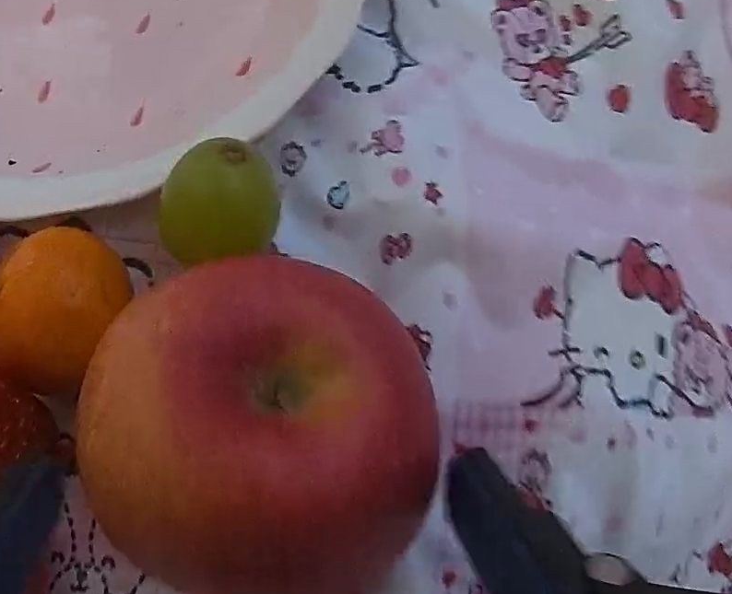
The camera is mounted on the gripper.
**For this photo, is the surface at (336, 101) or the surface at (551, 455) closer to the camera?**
surface at (551, 455)

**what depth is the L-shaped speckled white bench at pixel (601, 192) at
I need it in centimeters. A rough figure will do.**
No L-shaped speckled white bench in view

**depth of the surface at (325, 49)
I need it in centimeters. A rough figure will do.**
16

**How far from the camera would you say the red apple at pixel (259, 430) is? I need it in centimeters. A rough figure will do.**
9

